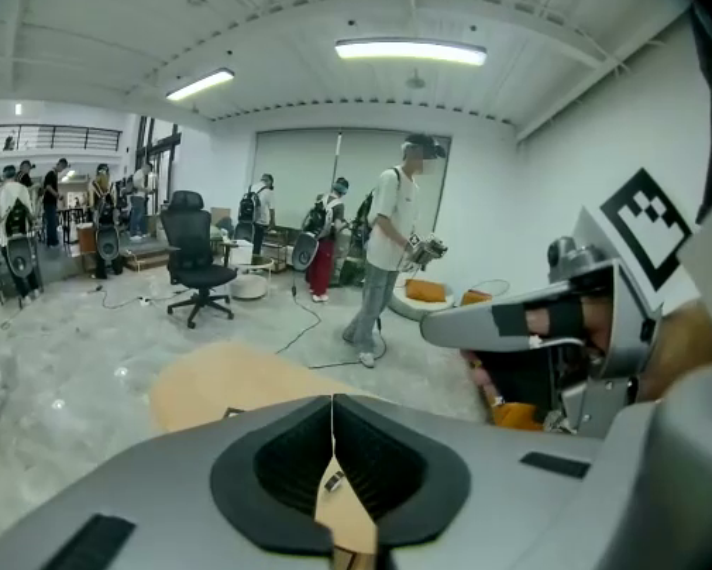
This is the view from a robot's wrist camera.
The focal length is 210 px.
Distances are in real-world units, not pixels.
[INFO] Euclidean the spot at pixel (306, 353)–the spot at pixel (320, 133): 351 centimetres
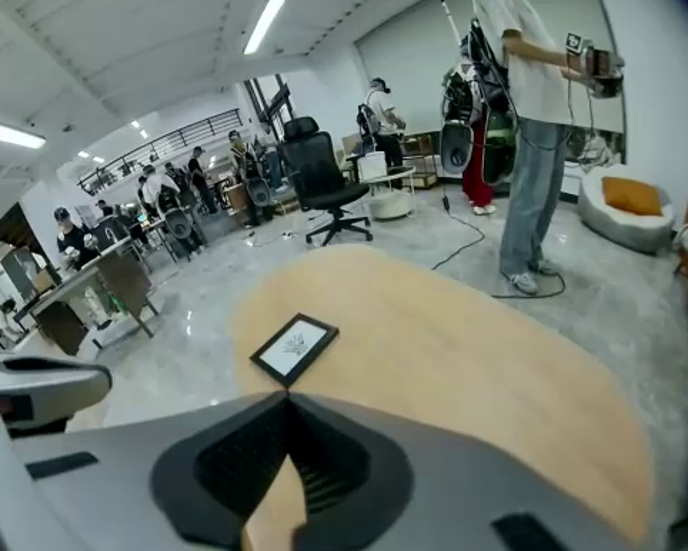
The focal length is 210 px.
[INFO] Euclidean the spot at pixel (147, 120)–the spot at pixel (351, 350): 497 centimetres
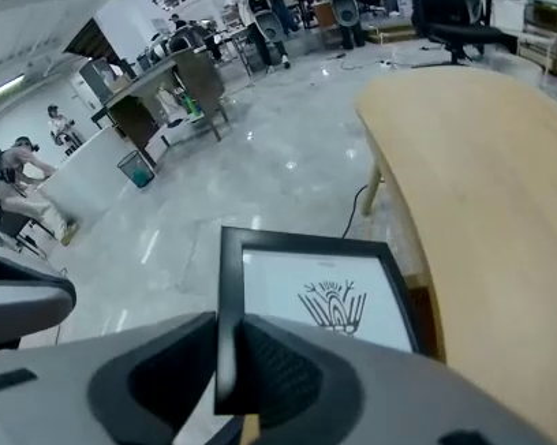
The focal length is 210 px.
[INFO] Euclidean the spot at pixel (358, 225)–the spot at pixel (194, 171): 113 centimetres
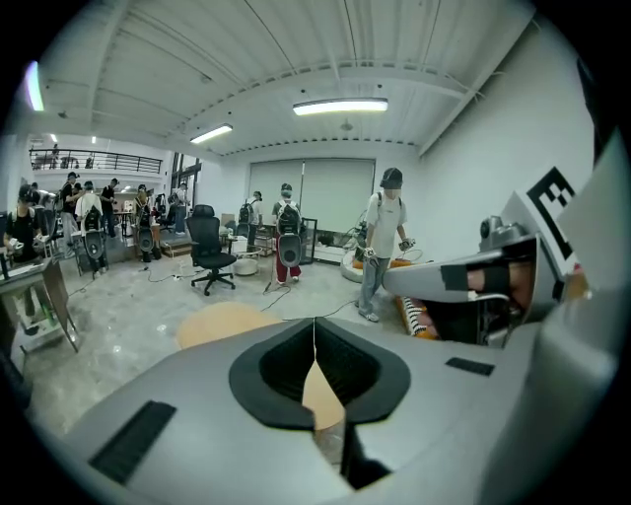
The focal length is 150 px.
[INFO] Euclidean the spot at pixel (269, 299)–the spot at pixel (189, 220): 154 centimetres
